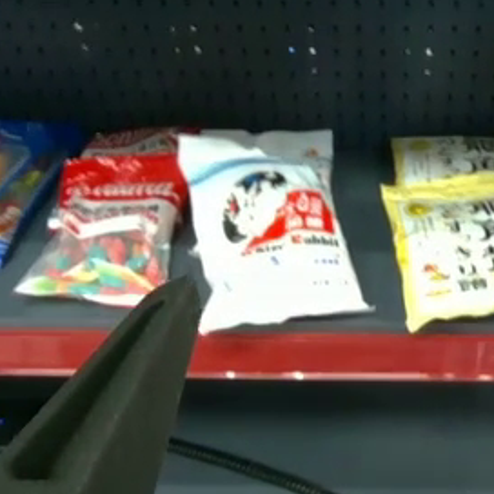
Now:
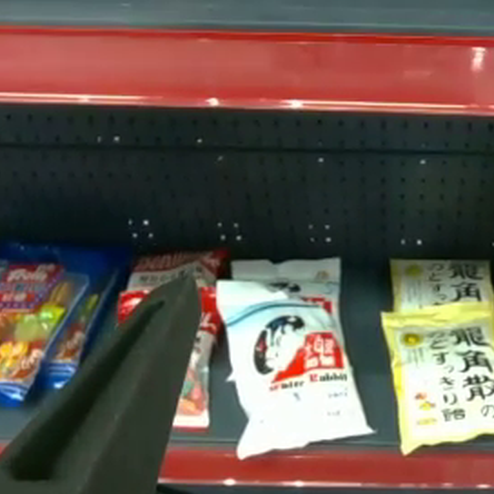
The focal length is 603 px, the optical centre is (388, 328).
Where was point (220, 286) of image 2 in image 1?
[183, 144]
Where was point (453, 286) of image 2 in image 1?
[467, 159]
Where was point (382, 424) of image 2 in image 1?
[382, 300]
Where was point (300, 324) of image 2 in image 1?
[280, 180]
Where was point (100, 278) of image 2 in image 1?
[44, 154]
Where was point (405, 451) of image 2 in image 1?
[413, 328]
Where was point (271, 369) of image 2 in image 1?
[244, 236]
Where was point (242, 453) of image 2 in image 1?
[205, 326]
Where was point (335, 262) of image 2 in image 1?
[325, 136]
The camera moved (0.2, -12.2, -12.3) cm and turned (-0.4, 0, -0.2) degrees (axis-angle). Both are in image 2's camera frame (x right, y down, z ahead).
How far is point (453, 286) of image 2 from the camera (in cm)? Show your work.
In image 1: (467, 159)
Lens distortion: small
With the camera's turn undone = (467, 159) rotated by (0.4, 0, 0.2) degrees = (468, 155)
Disparity in y = 155 - 286 = -131 px
Pixels from centre = 155 - 328 = -173 px
Depth = (focal length * move down - pixels from centre * move ahead) / disparity = (603 * (-12.2) - (-173) * (-12.3)) / (-131) = (-7356.6 - 2127.9) / (-131) = -9484.5 / (-131) = 72.4 cm
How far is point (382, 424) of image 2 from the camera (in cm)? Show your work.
In image 1: (382, 300)
Lens distortion: small
With the camera's turn undone = (382, 300) rotated by (0.4, 0, 0.2) degrees = (382, 296)
Disparity in y = 296 - 424 = -128 px
Pixels from centre = 296 - 328 = -32 px
Depth = (focal length * move down - pixels from centre * move ahead) / disparity = (603 * (-12.2) - (-32) * (-12.3)) / (-128) = (-7356.6 - 393.6) / (-128) = -7750.2 / (-128) = 60.5 cm
